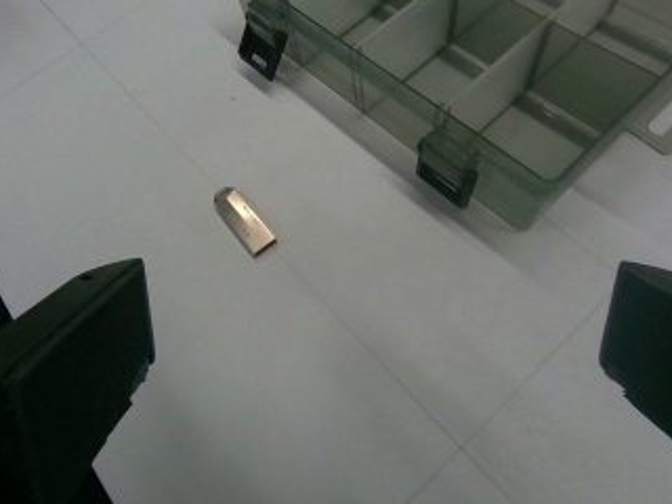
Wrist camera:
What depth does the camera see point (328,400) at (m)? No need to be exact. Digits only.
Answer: 0.17
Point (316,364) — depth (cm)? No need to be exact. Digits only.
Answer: 18
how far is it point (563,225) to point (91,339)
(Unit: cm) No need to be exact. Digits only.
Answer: 18
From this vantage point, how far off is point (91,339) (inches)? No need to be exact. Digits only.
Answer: 3
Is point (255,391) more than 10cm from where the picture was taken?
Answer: Yes
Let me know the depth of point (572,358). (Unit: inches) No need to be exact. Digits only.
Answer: 7
